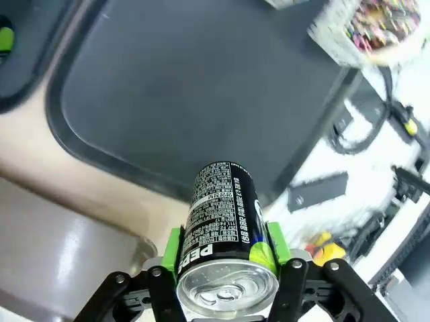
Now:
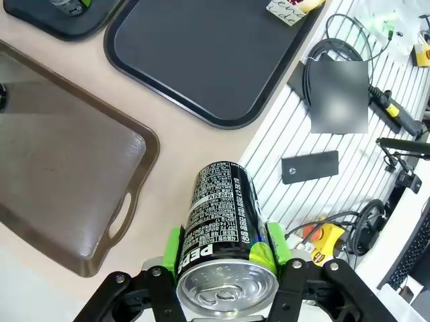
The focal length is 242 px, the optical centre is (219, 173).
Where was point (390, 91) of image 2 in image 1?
[411, 107]
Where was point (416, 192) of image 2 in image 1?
[415, 202]
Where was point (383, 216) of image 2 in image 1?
[382, 225]
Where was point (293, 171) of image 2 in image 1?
[300, 199]
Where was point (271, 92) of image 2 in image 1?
[299, 162]
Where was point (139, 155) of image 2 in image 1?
[135, 248]
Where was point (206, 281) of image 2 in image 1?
moved
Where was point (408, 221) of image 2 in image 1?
[404, 227]
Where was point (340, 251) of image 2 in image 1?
hidden
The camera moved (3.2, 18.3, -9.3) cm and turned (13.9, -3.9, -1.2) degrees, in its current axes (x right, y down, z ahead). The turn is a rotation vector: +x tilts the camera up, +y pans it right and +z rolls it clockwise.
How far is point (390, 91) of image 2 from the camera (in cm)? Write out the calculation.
In image 1: (411, 107)
Lens distortion: too large to triangulate
Depth ≈ 53.7 cm
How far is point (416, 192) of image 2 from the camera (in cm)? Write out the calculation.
In image 1: (415, 202)
Lens distortion: too large to triangulate
Depth ≈ 60.1 cm
